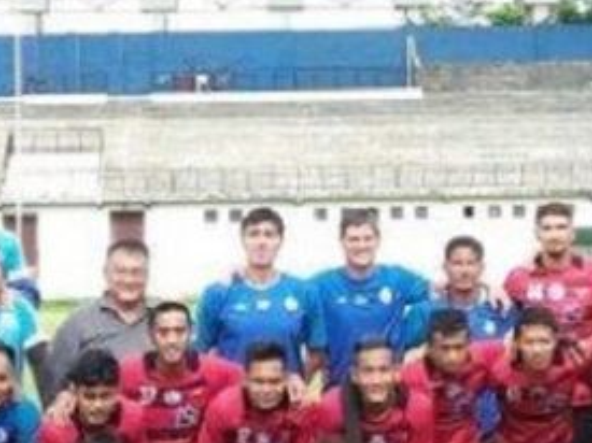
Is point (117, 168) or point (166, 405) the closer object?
point (166, 405)

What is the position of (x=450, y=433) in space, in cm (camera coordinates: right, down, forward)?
(65, 89, 733)

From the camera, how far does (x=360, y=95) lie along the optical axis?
148 ft

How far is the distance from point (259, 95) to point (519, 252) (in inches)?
371

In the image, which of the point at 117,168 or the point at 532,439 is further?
the point at 117,168

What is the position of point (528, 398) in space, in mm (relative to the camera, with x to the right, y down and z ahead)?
(987, 754, 7408)

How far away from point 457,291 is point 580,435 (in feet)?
2.90

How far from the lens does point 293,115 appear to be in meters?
44.2

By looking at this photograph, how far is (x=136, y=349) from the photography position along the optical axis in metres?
7.77

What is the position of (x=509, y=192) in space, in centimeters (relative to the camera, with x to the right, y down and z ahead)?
(483, -66, 3964)

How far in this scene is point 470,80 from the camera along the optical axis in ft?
151

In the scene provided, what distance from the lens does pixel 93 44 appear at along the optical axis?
46079mm

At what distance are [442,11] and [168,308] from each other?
175ft

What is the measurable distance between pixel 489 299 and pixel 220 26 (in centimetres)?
3950

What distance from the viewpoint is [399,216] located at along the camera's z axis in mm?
39661

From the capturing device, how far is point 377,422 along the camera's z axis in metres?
7.21

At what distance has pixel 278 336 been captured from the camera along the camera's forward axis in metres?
8.12

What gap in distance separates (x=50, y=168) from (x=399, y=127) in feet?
28.5

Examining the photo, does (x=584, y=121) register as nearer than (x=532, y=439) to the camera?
No

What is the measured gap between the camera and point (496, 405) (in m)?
7.56

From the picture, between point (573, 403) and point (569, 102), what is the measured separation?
3768 cm
